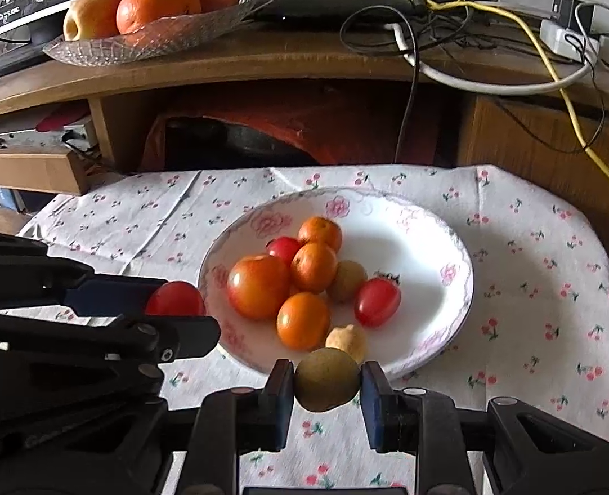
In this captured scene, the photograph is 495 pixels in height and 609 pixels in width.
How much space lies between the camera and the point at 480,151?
350 millimetres

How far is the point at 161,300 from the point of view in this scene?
17.3 cm

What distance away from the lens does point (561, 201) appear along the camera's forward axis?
1.034 feet

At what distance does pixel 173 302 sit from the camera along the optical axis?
17.3 centimetres

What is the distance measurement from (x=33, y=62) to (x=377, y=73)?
22.84 inches

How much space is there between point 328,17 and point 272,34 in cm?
6.4

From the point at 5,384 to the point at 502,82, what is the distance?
36.6cm

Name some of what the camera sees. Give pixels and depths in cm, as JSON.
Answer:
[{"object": "plate", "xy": [446, 311], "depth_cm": 24.7}, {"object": "brown longan", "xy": [327, 378], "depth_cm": 13.1}]

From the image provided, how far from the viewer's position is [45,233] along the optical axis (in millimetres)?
383

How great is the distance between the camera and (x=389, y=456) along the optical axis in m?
0.201

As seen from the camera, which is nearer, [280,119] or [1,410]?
[1,410]

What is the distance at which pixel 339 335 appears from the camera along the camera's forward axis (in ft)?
0.752

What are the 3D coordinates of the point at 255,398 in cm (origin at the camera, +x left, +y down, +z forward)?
(1.2, 3.7, 9.8)

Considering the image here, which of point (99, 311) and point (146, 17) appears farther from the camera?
point (146, 17)

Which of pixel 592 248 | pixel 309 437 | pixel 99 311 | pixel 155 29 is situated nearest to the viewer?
pixel 99 311

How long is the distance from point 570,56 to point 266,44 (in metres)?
0.332

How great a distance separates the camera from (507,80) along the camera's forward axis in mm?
301

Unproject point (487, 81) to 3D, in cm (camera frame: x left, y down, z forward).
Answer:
(-14.9, -14.0, 30.5)
